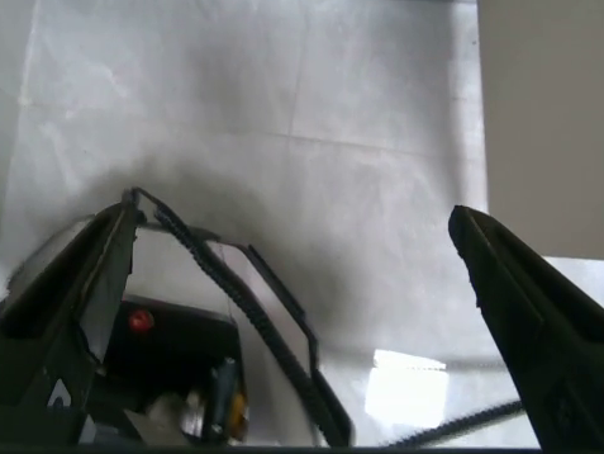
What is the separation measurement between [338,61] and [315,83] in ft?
0.188

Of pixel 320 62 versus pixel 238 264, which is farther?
pixel 320 62

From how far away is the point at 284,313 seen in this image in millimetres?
515

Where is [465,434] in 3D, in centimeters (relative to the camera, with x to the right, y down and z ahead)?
(28.0, 35.8, 73.6)

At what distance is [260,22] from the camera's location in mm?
789

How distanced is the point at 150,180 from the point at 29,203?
0.858ft

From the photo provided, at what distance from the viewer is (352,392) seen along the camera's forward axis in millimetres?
756

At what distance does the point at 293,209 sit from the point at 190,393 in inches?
14.73

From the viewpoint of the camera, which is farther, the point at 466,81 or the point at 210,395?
the point at 466,81

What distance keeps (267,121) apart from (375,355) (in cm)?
47.4

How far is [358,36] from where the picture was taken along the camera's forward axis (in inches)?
30.54

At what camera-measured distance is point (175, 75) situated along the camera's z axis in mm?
797

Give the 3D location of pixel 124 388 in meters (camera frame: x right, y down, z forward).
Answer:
(-0.231, 0.211, 0.519)

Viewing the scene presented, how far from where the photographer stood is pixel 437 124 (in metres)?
0.762

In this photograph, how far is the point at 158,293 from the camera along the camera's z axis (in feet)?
1.707

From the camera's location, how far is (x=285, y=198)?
0.773 m

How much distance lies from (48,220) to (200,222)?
32.0 cm

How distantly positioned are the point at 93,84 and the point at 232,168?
13.42 inches

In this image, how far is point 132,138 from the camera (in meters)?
0.795

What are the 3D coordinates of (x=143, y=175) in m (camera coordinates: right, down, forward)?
(-0.313, -0.101, 0.791)

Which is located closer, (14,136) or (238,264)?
(238,264)
